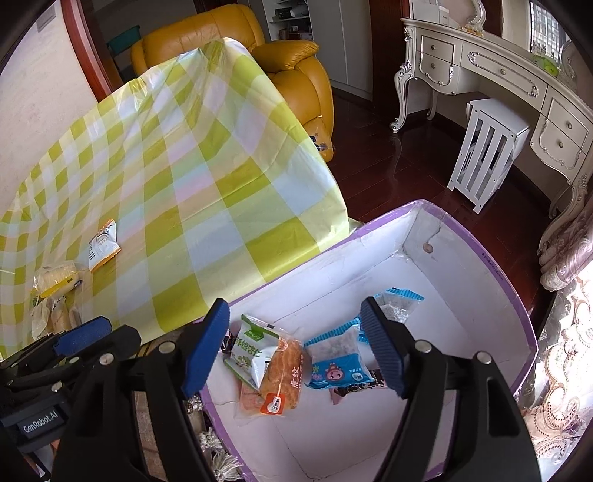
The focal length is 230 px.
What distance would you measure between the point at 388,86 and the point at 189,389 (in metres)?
1.678

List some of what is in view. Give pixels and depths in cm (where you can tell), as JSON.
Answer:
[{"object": "green-and-white snack packet", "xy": [252, 349], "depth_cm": 21.5}, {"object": "purple-rimmed white box", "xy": [486, 258], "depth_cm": 18.7}, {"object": "white dressing table", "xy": [519, 82]}, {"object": "orange bread packet", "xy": [278, 382], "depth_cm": 21.2}, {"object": "yellow armchair", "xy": [282, 63], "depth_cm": 82.0}, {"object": "curtain", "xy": [563, 252]}]

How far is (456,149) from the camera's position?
1.151 metres

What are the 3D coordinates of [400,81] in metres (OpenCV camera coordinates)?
(0.596, -0.927, 0.958)

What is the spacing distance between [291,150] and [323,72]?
956 millimetres

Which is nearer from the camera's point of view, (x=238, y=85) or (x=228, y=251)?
(x=228, y=251)

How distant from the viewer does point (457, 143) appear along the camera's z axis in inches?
46.91

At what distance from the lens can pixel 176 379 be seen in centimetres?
6.1

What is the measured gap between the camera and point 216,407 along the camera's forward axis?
166 mm

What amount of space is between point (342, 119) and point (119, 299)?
1.679m

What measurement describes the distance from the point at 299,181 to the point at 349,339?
0.599ft

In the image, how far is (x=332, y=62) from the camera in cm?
159.2

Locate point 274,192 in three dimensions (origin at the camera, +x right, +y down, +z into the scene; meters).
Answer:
(-0.023, -0.056, 0.241)

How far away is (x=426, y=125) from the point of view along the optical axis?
1.336 meters

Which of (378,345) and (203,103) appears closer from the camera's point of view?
(378,345)

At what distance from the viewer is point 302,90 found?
83.2cm

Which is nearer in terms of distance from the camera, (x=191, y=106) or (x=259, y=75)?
(x=259, y=75)

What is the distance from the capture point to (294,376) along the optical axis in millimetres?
225
